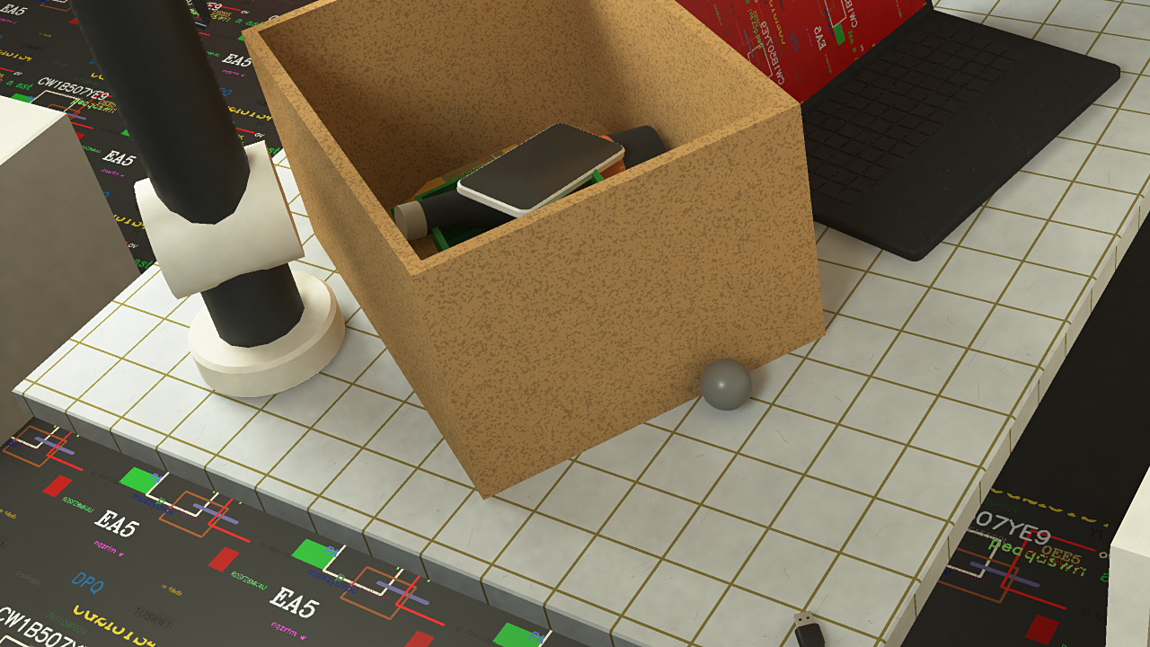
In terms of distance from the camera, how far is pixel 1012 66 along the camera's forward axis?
59.17 inches

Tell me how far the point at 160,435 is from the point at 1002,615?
1.119m

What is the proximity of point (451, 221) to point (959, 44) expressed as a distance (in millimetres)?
533

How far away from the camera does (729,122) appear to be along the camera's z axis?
4.140ft

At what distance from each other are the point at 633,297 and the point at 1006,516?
1106mm

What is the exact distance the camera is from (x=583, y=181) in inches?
52.06

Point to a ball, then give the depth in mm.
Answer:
(726,384), 1229 mm

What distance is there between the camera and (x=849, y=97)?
4.956 ft

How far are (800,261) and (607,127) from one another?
36.8 cm

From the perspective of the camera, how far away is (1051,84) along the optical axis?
147.1 cm

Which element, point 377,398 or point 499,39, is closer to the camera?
point 377,398

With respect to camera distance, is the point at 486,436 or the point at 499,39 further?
the point at 499,39

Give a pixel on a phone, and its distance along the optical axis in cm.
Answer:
(540, 170), 132.2 cm

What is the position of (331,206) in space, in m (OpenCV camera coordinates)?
(-0.196, -0.094, 1.323)

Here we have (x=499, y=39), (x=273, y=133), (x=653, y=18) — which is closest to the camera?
(x=653, y=18)

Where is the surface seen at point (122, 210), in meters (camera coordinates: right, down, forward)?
(-0.832, -0.207, 3.036)

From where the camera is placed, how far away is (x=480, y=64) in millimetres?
1488

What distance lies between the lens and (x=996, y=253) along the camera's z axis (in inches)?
52.51

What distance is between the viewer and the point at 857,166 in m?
1.431
